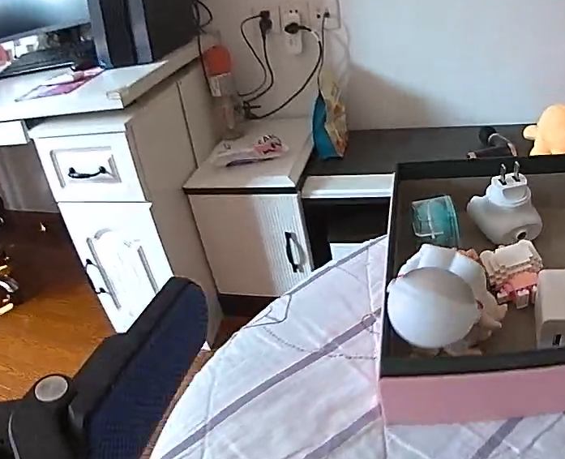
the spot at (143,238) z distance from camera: 118 centimeters
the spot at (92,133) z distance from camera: 105 centimeters
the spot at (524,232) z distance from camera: 38 centimeters
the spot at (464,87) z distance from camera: 132 centimeters
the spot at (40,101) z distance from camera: 107 centimeters
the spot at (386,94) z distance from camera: 139 centimeters
